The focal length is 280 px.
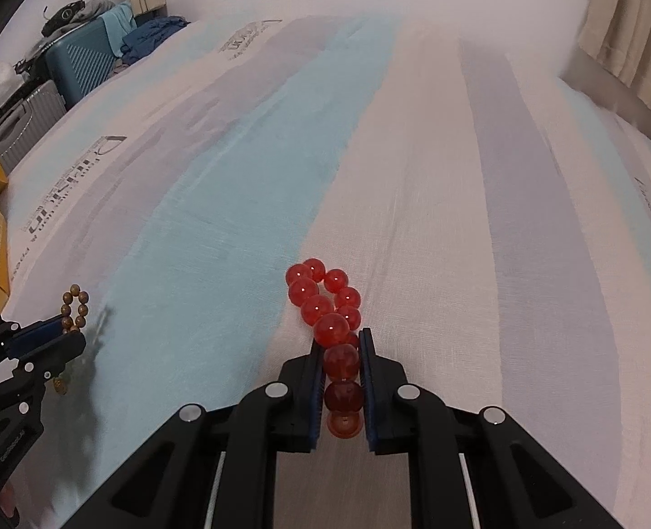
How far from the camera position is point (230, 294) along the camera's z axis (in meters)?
0.178

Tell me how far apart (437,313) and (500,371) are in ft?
0.197

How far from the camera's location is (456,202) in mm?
233

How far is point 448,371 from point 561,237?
0.673 feet

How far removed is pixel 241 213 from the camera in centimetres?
21.8

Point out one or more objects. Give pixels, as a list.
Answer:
- red bead bracelet [331,313]

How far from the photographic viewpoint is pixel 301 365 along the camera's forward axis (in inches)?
3.66

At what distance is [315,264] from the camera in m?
0.145

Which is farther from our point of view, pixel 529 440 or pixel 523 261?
pixel 523 261

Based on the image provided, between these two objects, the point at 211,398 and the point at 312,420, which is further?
the point at 211,398

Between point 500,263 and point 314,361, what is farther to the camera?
point 500,263

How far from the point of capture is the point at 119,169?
0.260 m

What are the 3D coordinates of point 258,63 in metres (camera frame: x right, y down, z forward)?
(-0.138, -0.390, 0.432)

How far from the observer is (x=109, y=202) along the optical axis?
22.7 cm

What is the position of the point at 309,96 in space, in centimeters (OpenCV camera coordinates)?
(-2.5, -23.2, 33.8)

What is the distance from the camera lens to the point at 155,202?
22.5cm

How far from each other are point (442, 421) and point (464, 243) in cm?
17.9

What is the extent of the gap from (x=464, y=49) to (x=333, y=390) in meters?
0.798
